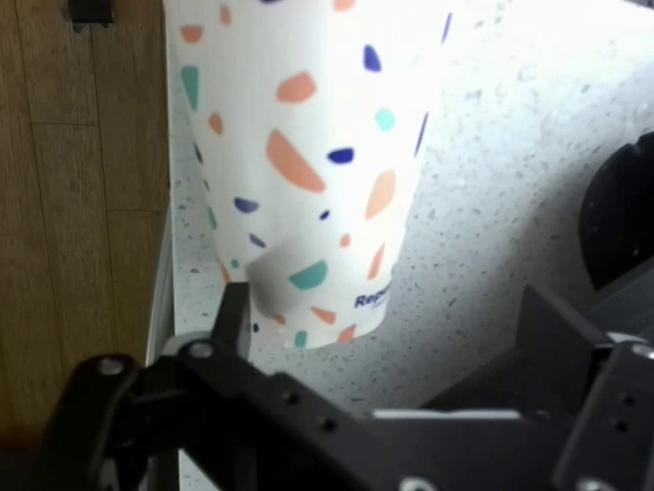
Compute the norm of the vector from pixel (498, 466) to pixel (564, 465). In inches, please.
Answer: 0.5
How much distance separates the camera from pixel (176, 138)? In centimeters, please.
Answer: 19.0
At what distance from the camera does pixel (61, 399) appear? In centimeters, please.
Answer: 9.4
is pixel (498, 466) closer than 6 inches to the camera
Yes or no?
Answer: yes
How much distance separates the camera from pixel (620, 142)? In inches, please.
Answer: 8.8
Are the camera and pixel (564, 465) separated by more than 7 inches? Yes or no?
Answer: no
